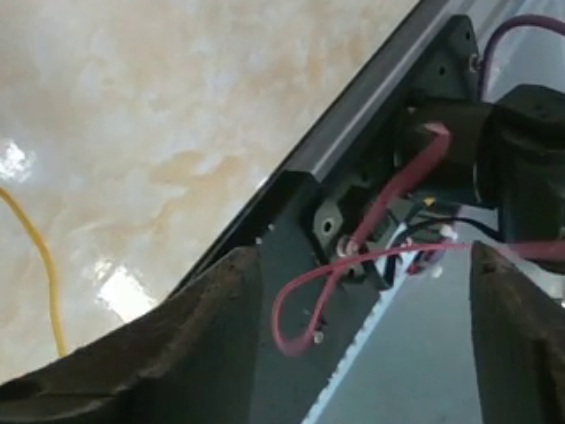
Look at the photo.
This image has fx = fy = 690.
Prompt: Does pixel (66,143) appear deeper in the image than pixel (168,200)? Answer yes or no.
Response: no

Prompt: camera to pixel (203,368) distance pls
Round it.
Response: 10 centimetres

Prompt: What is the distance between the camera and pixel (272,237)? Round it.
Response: 35 centimetres

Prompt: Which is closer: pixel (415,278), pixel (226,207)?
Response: pixel (226,207)

